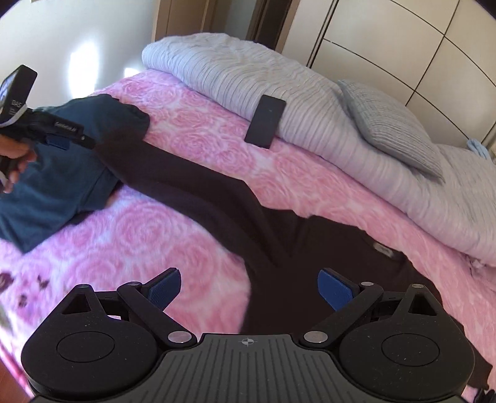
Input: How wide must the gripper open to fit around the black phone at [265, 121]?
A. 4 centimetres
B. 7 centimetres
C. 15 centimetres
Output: B. 7 centimetres
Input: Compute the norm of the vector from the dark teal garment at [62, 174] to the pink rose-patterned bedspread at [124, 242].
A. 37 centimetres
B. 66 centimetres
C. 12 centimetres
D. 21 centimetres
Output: D. 21 centimetres
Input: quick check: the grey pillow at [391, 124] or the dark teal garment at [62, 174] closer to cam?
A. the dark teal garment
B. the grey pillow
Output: A. the dark teal garment
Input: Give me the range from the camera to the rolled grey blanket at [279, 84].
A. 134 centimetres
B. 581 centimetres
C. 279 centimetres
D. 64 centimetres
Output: D. 64 centimetres
